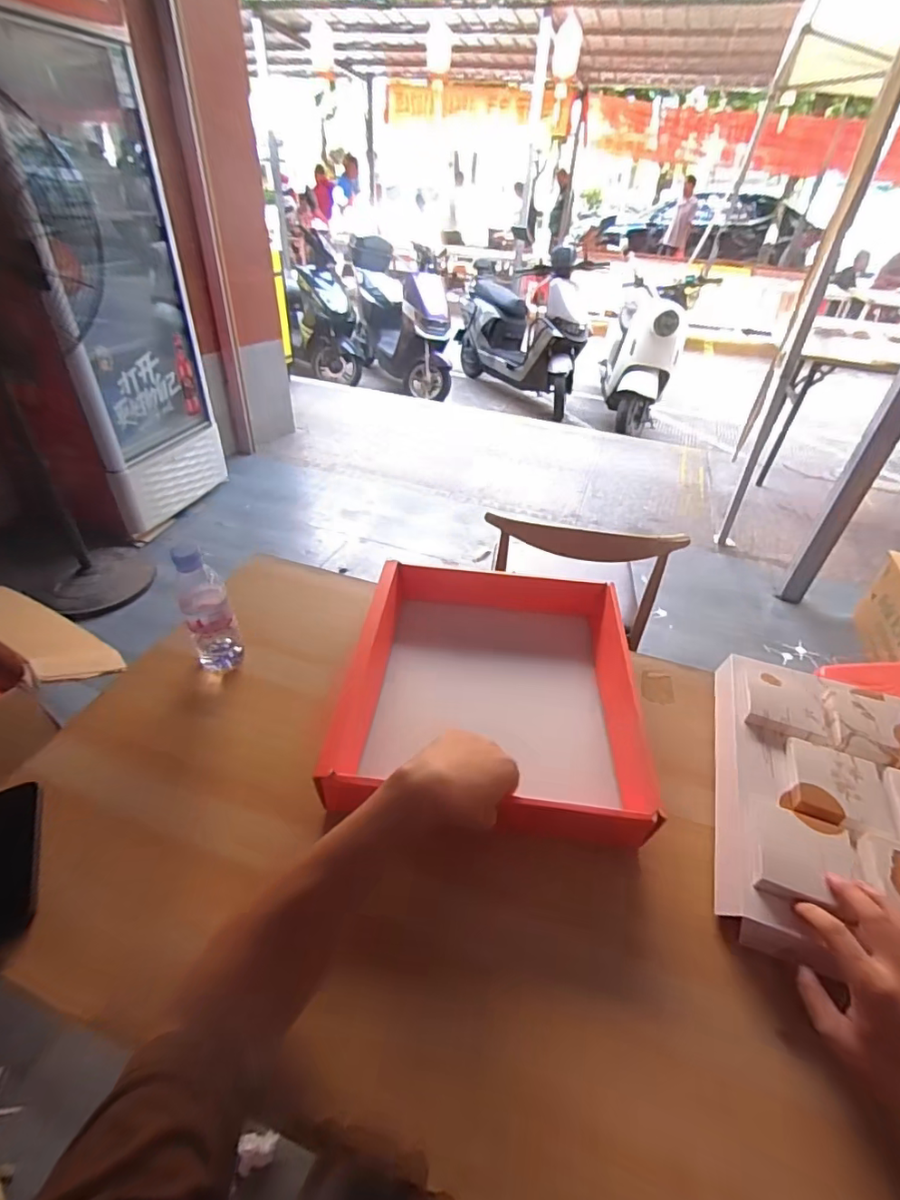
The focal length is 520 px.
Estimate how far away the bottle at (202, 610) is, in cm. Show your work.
Edge pixels: (184, 546), (226, 673)
Actual span ~ 17.1 cm
Apparent span = sqrt((226 - 184)**2 + (673 - 546)**2) = 134 px
Distance = focal length * actual span / apparent span = 520 * 17.1 / 134 = 66.4 cm
